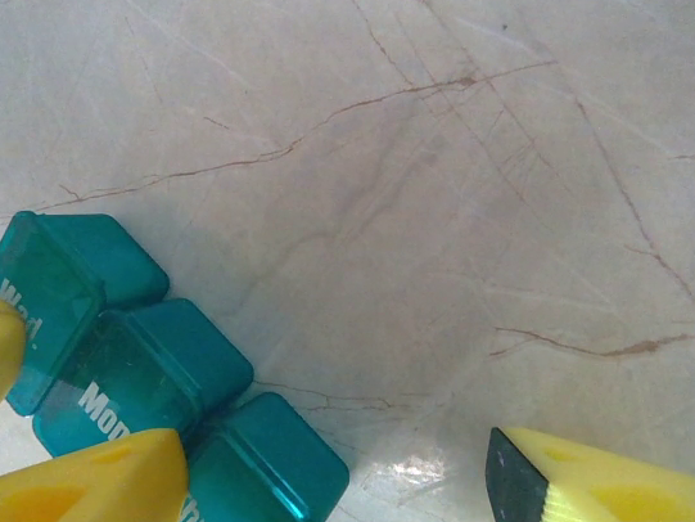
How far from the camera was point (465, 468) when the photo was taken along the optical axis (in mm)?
97

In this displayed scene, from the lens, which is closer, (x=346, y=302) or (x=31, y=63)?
(x=346, y=302)

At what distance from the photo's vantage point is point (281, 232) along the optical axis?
0.10m

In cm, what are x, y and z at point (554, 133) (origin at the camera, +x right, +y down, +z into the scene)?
(3.5, -2.1, 8.5)

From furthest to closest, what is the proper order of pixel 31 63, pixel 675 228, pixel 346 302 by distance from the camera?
1. pixel 31 63
2. pixel 346 302
3. pixel 675 228

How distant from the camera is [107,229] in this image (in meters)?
0.11

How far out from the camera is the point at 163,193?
114 millimetres

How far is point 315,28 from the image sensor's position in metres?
0.10

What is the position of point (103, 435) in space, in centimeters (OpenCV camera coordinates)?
(-4.8, 3.4, 9.7)

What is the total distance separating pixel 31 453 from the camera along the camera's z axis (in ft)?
0.46

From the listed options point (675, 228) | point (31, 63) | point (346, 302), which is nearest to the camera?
point (675, 228)

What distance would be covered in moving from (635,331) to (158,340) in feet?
0.28

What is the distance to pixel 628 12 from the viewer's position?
80 millimetres

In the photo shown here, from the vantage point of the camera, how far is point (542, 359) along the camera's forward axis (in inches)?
3.55

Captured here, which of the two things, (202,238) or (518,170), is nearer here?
(518,170)

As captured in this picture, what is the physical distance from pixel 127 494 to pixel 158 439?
0.01 m

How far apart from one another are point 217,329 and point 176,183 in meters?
0.03

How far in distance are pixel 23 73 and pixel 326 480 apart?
12.3 cm

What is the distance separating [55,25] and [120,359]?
85 millimetres

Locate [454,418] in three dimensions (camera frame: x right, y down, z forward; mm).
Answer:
(20, 30, 97)

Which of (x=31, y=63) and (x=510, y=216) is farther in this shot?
(x=31, y=63)

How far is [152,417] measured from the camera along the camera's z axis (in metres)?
0.09

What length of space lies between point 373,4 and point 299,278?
5.4 centimetres
